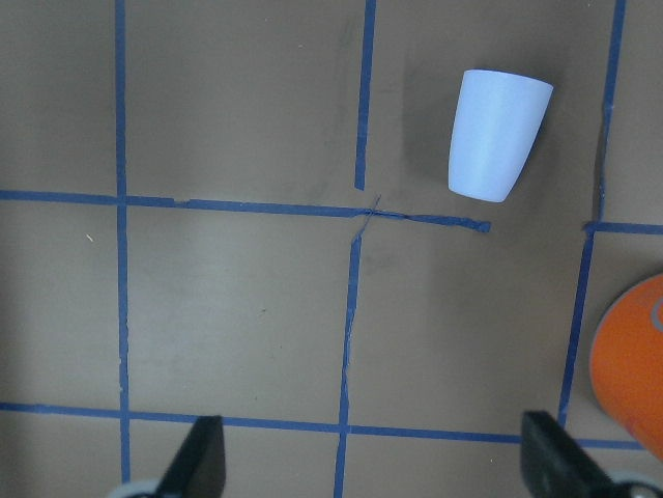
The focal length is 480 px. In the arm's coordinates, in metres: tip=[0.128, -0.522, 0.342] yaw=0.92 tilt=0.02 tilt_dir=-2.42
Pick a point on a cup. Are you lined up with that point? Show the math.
Cup: pixel (500, 109)
Going straight down, the gripper lands at: (353, 273)
Gap right in the image ≈ 0.126 m
Gap up in the image ≈ 0.149 m
Image right, in the arm's axes = (cos(yaw), sin(yaw)) = (cos(0.92), sin(0.92)) = (0.606, 0.796)
Image up, in the arm's axes = (-sin(yaw), cos(yaw)) = (-0.796, 0.606)
Move = gap right × image right + gap up × image up = 0.126 × (0.606, 0.796) + 0.149 × (-0.796, 0.606) = (-0.042, 0.191) m
Target = tip + move = (0.128, -0.522) + (-0.042, 0.191) = (0.086, -0.331) m
Distance to move = √((-0.042)² + 0.191²) = 0.196 m
Lined up (within 0.02 m)? 0.196 ≥ 0.02, so no
